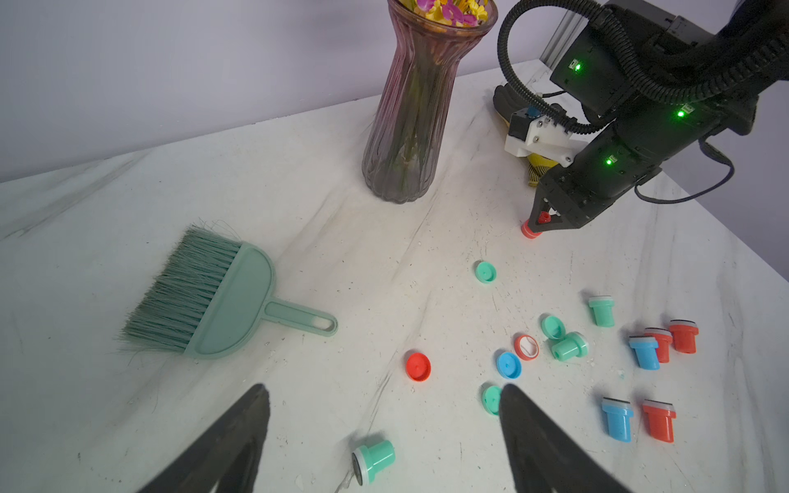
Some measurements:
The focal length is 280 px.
**Sliding the mint-green hand brush seen at (x=222, y=299) straight sideways in the image until it meets the loose green cap seen at (x=491, y=399), which direction would it travel: right or left?**
Right

**A pointer held at the loose green cap seen at (x=491, y=399) should indicate the mint-green hand brush seen at (x=222, y=299). Which way in the image does it aim horizontally, left or right?**
Left

